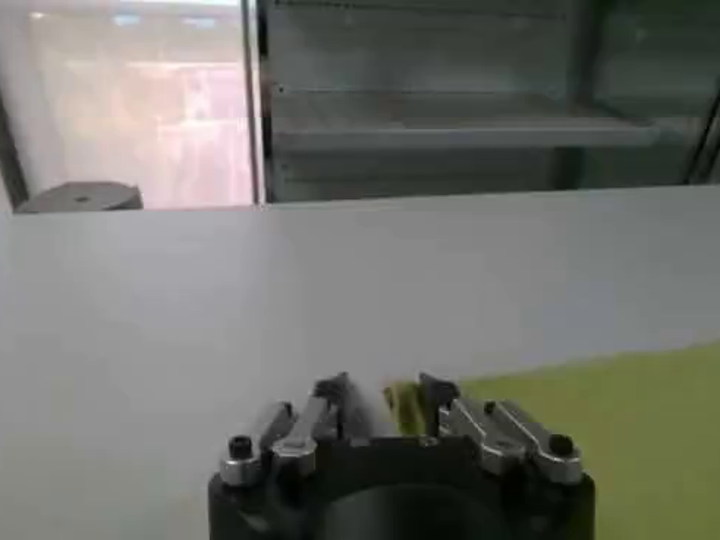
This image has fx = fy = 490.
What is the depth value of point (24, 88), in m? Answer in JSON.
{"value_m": 1.31}

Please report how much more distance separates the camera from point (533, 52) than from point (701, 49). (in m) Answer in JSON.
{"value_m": 0.30}

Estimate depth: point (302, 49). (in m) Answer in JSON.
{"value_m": 1.21}

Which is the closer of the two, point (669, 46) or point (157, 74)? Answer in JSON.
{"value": "point (669, 46)"}

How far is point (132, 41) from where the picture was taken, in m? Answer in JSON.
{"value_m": 1.30}

